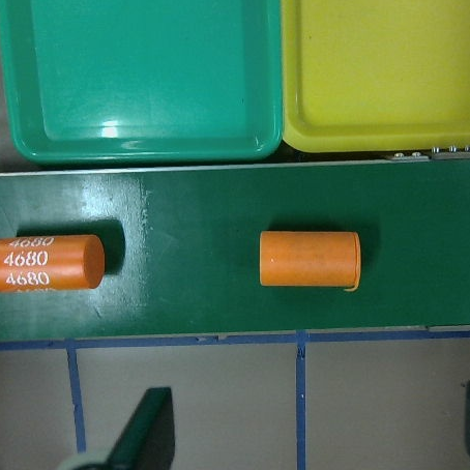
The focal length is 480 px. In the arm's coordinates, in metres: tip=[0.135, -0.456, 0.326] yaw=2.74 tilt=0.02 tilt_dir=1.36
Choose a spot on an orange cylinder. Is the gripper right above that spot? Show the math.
Orange cylinder: pixel (47, 262)
Where the gripper would land: (294, 255)
Offset right in the image ≈ -0.204 m
Offset up in the image ≈ -0.002 m
Image right, in the arm's axes = (cos(yaw), sin(yaw)) = (cos(2.74), sin(2.74)) = (-0.920, 0.391)
Image up, in the arm's axes = (-sin(yaw), cos(yaw)) = (-0.391, -0.920)
Move = offset right · image right + offset up · image up = -0.204 · (-0.920, 0.391) + (-0.002) · (-0.391, -0.920) = (0.188, -0.078) m
Target = tip + move = (0.135, -0.456) + (0.188, -0.078) = (0.323, -0.534) m
Distance to move = √(0.188² + (-0.078)²) = 0.204 m
Lined up (within 0.02 m)? 0.204 ≥ 0.02, so no
